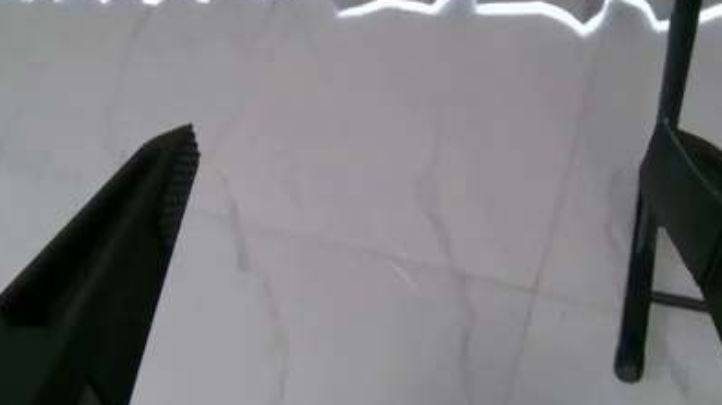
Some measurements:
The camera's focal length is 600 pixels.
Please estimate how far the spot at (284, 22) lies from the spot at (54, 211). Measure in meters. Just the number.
0.66
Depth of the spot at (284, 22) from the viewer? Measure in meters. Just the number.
1.38
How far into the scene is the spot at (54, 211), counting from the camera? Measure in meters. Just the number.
1.28
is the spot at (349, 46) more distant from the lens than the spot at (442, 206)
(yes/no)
yes
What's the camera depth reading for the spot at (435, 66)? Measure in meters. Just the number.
1.21
